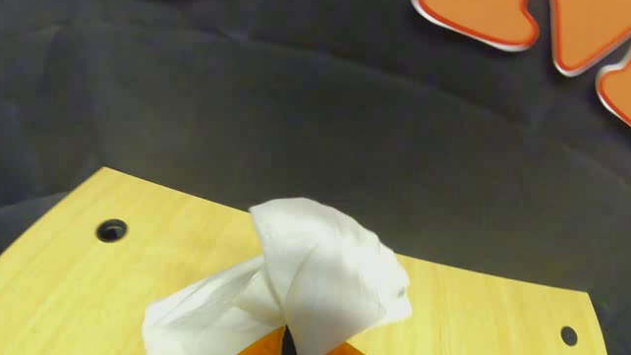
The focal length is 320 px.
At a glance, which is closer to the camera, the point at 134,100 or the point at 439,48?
the point at 439,48

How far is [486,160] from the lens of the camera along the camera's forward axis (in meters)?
0.327

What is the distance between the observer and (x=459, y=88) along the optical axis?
0.282 metres

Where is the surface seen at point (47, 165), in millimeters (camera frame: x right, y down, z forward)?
(-524, -38, 454)

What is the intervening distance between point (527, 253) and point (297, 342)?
0.450 m

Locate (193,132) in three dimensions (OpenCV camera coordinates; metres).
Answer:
(-0.166, -0.072, 0.404)

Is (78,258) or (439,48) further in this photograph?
(78,258)

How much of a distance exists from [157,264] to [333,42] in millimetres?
385

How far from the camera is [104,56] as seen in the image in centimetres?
33.6

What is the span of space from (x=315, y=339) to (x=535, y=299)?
52.9cm

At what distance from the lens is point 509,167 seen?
0.324 meters

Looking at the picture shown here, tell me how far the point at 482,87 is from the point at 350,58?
0.447 feet

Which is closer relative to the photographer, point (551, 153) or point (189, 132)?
point (551, 153)

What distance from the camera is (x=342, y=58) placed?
11.40 inches

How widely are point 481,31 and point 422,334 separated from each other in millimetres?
407

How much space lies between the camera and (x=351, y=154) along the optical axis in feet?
1.210

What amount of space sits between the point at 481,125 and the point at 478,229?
184mm

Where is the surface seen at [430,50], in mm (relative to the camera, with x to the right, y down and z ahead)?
(110, -139, 265)

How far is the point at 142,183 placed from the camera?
52.7 centimetres

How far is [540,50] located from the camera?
22.6cm

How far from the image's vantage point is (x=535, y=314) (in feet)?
1.315
